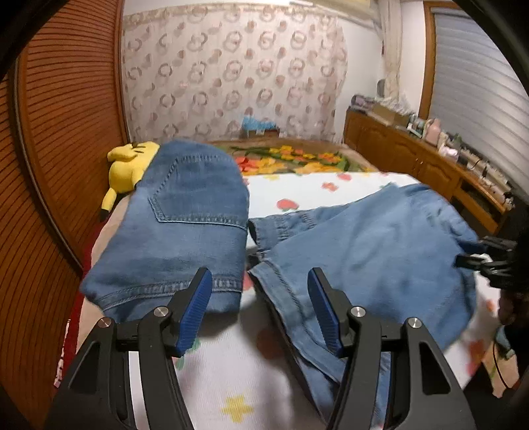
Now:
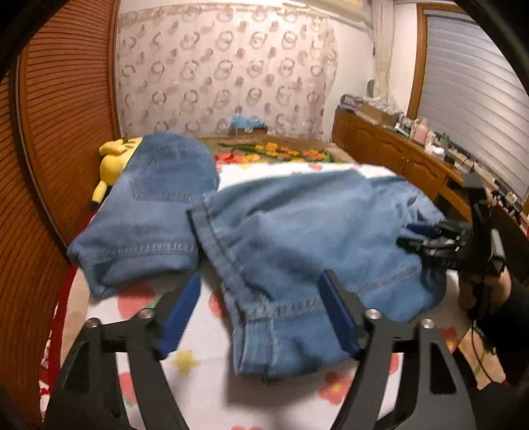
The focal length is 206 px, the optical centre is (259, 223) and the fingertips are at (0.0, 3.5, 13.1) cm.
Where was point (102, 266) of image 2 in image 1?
[126, 306]
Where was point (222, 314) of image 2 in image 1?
[273, 355]
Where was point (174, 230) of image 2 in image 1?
[213, 264]
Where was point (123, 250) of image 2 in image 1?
[150, 288]
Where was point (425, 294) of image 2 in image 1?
[465, 314]
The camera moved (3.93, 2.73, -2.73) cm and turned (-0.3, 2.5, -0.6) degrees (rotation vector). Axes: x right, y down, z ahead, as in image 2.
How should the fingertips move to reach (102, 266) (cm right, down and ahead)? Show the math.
Same point in image 1: (126, 306)
Lens distortion: too large to triangulate
Depth ≈ 16.8 cm
Right of the camera ≈ -16.6 cm
Down from the camera ≈ 4.5 cm
From the fingertips = (right, down, depth) - fingertips = (-16.6, 4.5, 16.8) - (0.0, 3.5, 13.1) = (-16.6, 1.0, 3.7) cm
Between the fingers? no
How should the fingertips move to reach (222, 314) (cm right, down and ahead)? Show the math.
Same point in image 1: (273, 355)
Lens distortion: too large to triangulate
Depth ≈ 18.3 cm
Right of the camera ≈ -3.6 cm
Down from the camera ≈ 8.8 cm
From the fingertips = (right, down, depth) - fingertips = (-3.6, 8.8, 18.3) - (0.0, 3.5, 13.1) = (-3.6, 5.3, 5.2) cm
Between the fingers? no
